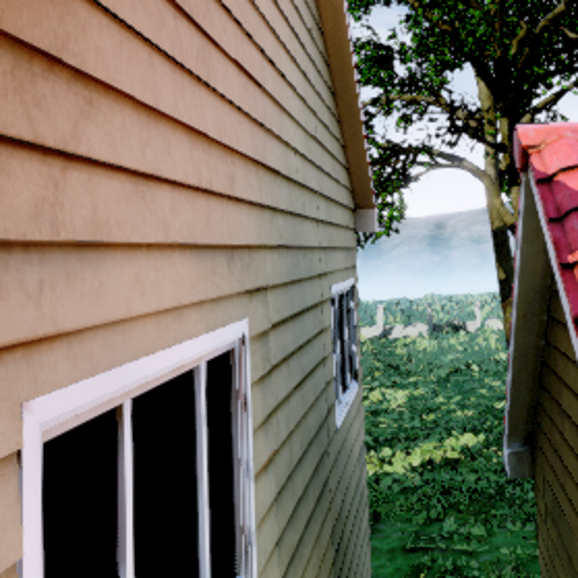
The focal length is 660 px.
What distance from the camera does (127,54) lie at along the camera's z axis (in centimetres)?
234

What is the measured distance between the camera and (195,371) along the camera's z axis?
10.4 feet

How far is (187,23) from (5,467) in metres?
1.95

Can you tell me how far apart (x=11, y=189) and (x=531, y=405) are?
660cm

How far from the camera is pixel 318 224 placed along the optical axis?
6166 millimetres

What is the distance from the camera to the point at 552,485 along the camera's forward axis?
651 cm

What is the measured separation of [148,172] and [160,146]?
0.61 feet

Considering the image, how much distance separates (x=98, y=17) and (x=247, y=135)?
1.70 metres

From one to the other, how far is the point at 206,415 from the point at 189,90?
4.85 feet

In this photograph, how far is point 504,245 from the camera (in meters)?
33.7

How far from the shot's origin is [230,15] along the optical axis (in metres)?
3.57

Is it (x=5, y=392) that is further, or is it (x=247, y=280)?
(x=247, y=280)

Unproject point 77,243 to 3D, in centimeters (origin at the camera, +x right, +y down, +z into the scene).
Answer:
(-59, -15, 208)

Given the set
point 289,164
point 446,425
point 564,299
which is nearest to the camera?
point 564,299

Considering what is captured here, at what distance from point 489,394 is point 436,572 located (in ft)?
45.7

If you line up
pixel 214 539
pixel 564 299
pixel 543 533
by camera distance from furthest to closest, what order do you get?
pixel 543 533, pixel 564 299, pixel 214 539

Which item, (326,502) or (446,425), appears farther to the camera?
(446,425)

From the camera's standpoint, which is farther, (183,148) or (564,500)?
(564,500)

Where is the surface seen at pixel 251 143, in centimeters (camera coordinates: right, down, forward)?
(-20, -86, 389)

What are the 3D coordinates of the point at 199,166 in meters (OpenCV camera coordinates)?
(-0.38, -0.57, 3.06)

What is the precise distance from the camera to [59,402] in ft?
6.47

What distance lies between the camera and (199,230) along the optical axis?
3.05 metres

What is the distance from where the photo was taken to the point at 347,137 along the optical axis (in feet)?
26.3
